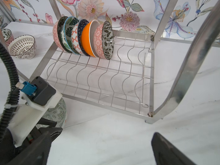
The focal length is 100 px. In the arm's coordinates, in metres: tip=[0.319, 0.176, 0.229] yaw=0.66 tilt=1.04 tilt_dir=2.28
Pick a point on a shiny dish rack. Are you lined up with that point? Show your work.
Shiny dish rack: at (100, 80)
Going straight down, the gripper lands at: (106, 146)
Offset right in the image ≈ -0.012 m
Offset up in the image ≈ 0.189 m
Image right, in the arm's axes = (cos(yaw), sin(yaw)) = (cos(0.66), sin(0.66)) = (0.790, 0.613)
Image up, in the arm's axes = (-sin(yaw), cos(yaw)) = (-0.613, 0.790)
Move = offset right * image right + offset up * image up = -0.012 * (0.790, 0.613) + 0.189 * (-0.613, 0.790) = (-0.125, 0.142) m
Goal = tip + move = (0.319, 0.176) + (-0.125, 0.142) = (0.194, 0.318) m
Length of the move = sqrt((-0.125)^2 + 0.142^2) = 0.189 m
Lined up (within 0.02 m)? 0.189 >= 0.02, so no
